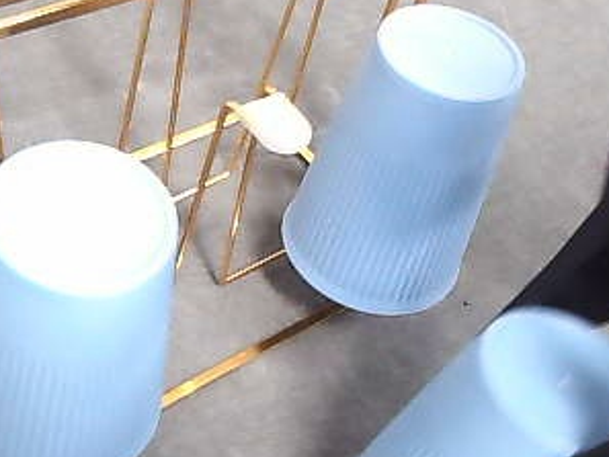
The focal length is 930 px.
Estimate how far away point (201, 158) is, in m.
0.493
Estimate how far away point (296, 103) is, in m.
0.534
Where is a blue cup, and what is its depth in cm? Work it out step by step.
Pixel: (384, 210)
Endpoints: (343, 301), (483, 21)
Span in the image = sqrt((483 - 343)^2 + (301 - 21)^2) = 313 px
Real span ≈ 12.5 cm
Depth = focal length * real span / span in the image = 930 * 12.5 / 313 = 37.1 cm
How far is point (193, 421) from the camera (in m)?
0.408
